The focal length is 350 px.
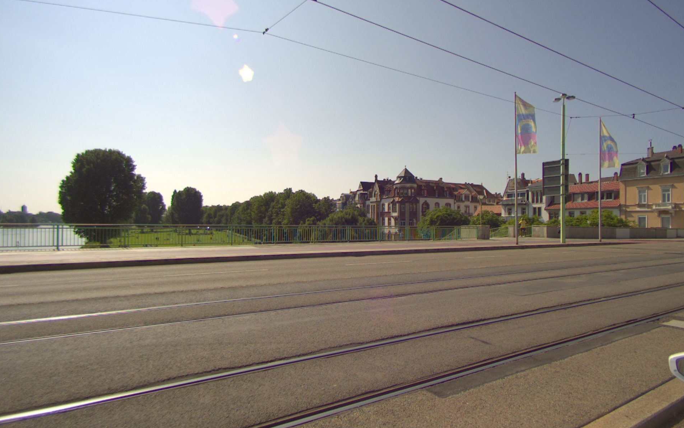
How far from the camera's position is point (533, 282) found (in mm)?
8053

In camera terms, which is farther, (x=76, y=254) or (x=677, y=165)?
(x=677, y=165)

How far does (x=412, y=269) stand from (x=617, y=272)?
18.4 feet

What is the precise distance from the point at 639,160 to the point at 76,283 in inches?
2634

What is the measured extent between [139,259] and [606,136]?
34408 mm

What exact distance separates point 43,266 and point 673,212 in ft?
217

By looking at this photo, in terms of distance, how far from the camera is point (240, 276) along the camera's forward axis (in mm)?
9160

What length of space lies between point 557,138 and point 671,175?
3618 centimetres

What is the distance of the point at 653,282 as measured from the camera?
830 centimetres

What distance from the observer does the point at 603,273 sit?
961cm

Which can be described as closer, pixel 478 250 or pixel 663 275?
pixel 663 275

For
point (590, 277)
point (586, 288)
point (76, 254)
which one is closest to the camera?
point (586, 288)

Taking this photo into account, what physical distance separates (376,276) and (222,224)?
41.3 feet

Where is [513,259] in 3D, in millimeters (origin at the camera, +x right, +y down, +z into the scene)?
(6619, 1710, 13583)

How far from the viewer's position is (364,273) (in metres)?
8.86

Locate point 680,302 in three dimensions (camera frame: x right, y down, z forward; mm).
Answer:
(6134, 1543, 6354)

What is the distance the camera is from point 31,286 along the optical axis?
7.58m

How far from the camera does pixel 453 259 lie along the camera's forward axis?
13343 millimetres

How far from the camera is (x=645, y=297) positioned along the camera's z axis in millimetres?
6618

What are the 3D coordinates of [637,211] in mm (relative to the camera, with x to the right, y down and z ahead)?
(43779, -354, 51932)

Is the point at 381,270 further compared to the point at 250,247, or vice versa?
the point at 250,247

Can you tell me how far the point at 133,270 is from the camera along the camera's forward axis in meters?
10.3

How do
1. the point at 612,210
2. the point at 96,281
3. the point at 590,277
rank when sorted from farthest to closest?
the point at 612,210, the point at 590,277, the point at 96,281
